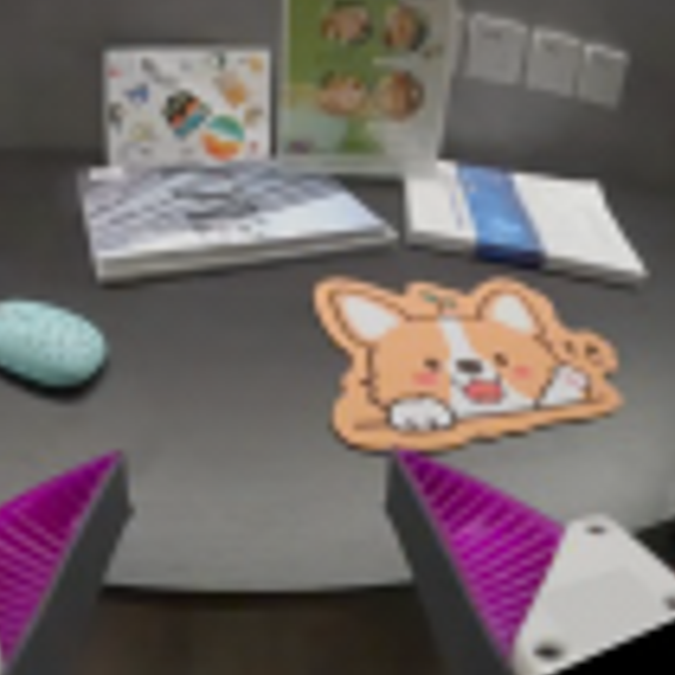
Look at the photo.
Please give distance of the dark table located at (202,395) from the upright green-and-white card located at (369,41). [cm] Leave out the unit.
46.4

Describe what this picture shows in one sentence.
A gripper with purple ridged inner surfaces reaches over a dark tabletop holding a corgi-shaped mat, a rounded light-teal object, flat book-like items and upright cards.

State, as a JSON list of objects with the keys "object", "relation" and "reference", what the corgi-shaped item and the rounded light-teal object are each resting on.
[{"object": "corgi-shaped item", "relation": "on", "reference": "dark table"}, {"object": "rounded light-teal object", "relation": "on", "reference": "dark table"}]

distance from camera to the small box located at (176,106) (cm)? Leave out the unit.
63.3

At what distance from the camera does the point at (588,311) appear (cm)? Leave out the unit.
54.0

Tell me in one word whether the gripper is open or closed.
Open

